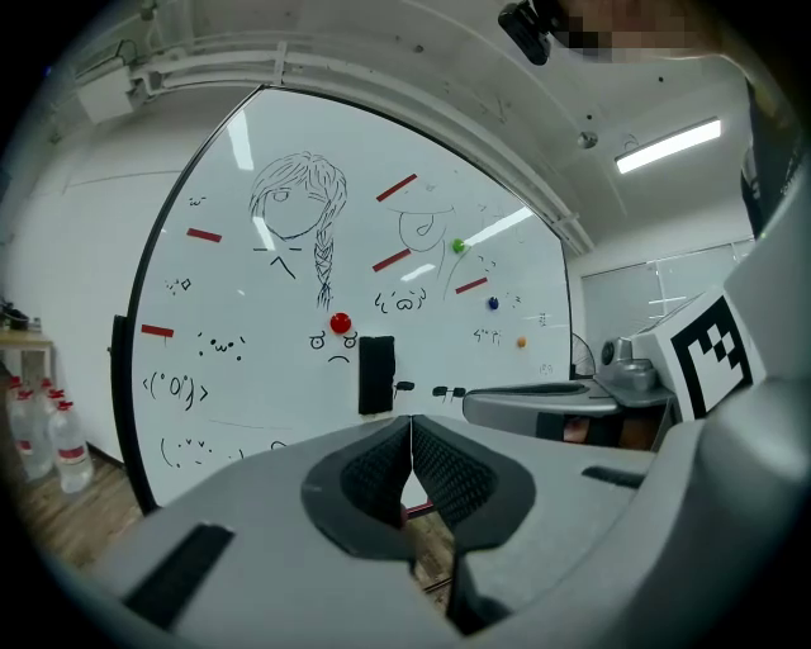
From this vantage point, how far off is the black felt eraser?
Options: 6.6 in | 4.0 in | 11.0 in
11.0 in
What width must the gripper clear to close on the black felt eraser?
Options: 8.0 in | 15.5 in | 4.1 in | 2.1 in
2.1 in
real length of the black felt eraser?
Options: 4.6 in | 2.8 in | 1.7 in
4.6 in
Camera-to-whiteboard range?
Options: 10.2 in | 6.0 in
10.2 in
